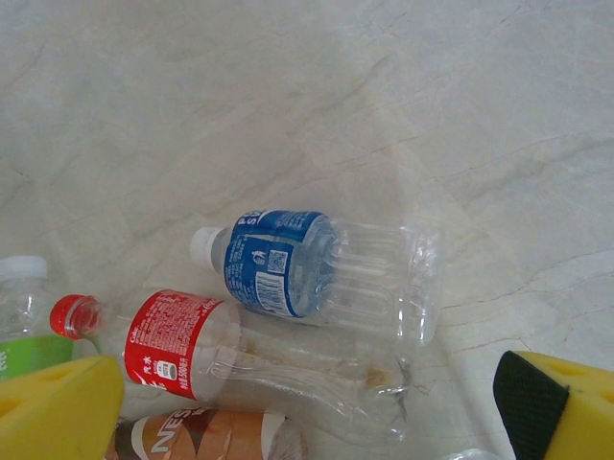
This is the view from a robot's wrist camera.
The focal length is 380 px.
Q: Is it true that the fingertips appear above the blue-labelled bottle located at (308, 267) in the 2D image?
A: No.
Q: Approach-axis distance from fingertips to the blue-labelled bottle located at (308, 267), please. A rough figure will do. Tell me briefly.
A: About 104mm along the axis.
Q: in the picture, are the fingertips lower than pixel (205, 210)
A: Yes.
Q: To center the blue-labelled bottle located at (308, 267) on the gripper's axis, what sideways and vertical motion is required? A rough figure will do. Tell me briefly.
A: The gripper should go 1mm right and 34mm down.
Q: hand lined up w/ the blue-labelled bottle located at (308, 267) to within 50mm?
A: yes
